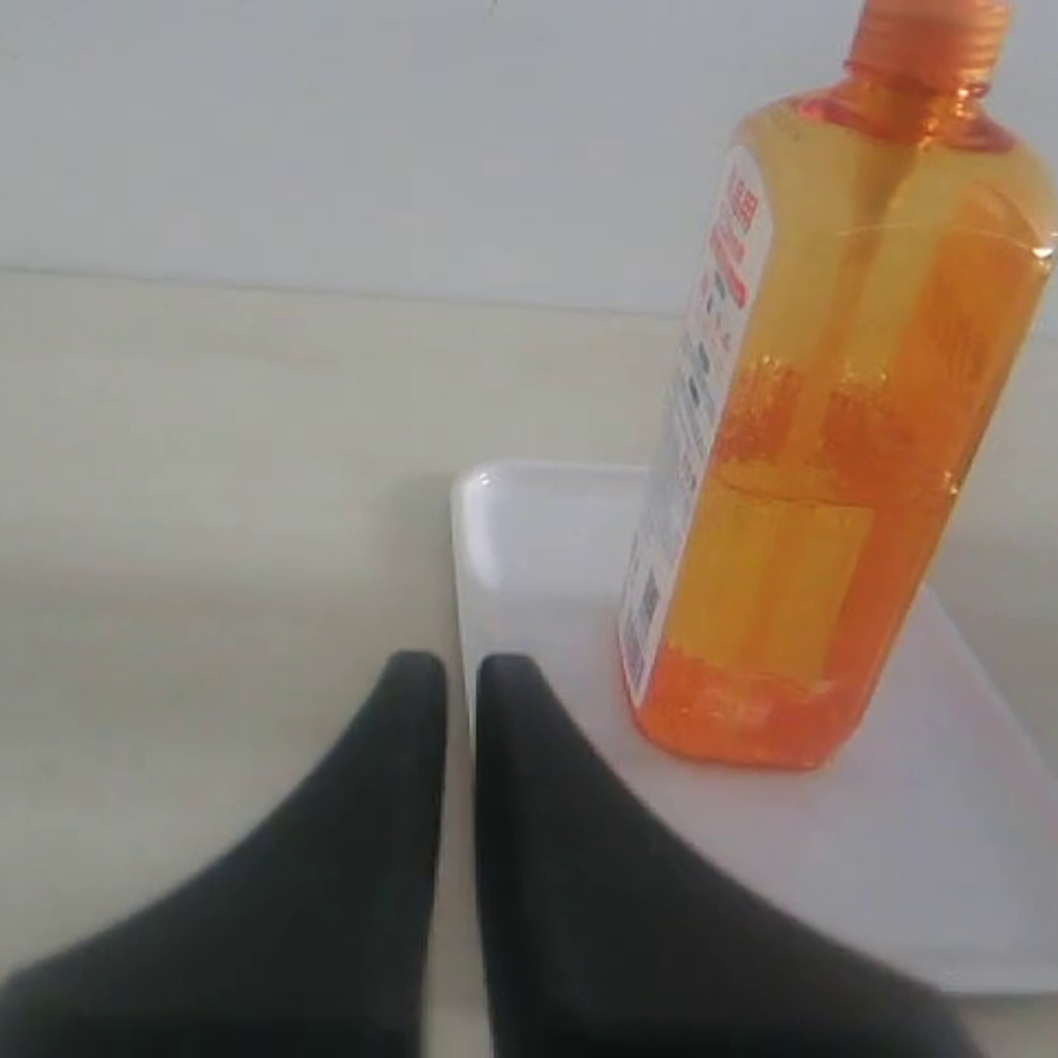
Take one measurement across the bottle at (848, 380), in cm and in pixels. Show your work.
Real span ≈ 8.9 cm
Opposite edges: (686, 334), (987, 420)
Span in pixels = sqrt((987 - 686)^2 + (420 - 334)^2) = 313 px
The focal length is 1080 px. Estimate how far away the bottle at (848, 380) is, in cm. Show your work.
Depth = focal length * real span / span in pixels = 1080 * 8.9 / 313 = 30.7 cm
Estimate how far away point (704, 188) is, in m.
0.662
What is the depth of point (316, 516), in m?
0.480
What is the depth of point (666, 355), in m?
0.660
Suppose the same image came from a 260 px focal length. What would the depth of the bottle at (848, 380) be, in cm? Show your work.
Depth = focal length * real span / span in pixels = 260 * 8.9 / 313 = 7.4 cm
